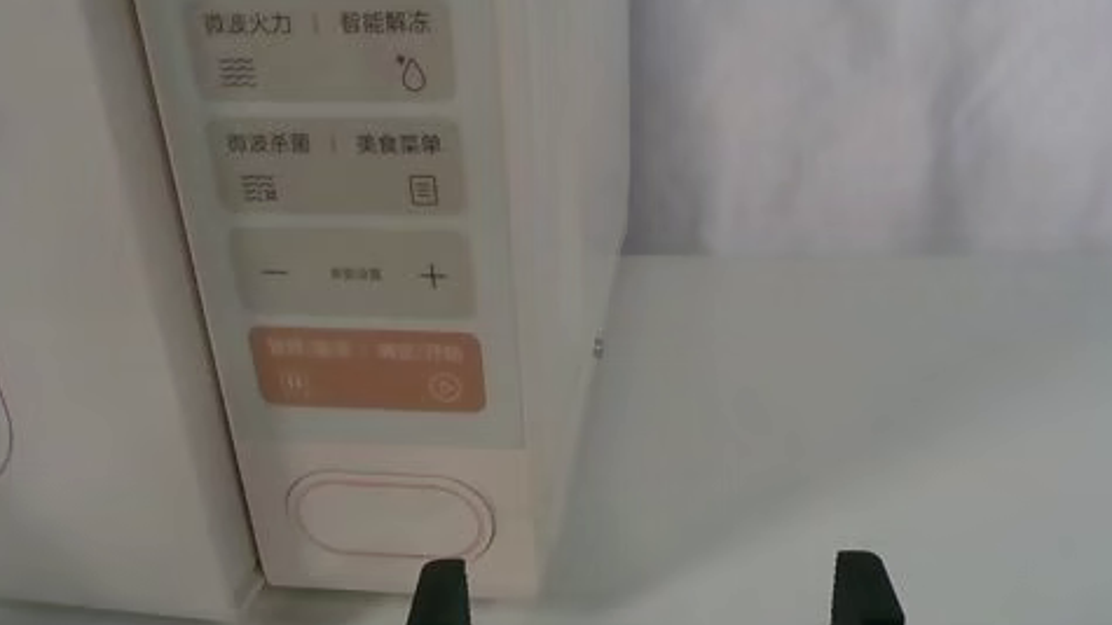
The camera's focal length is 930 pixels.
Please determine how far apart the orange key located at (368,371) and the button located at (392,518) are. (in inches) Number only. 1.8
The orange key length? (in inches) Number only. 2.3
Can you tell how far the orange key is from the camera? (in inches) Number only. 8.9
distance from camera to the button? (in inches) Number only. 9.7
